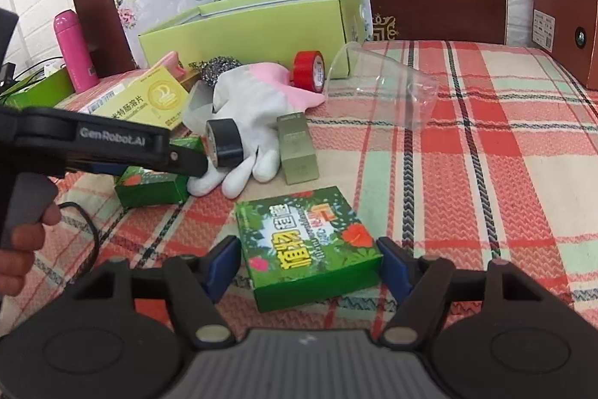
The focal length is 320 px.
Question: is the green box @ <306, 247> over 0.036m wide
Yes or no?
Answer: Yes.

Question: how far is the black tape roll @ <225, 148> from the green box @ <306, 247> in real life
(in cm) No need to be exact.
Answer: 12cm.

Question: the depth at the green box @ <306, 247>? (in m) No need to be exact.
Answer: 0.13m.

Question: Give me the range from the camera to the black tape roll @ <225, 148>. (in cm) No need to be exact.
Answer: 22cm.

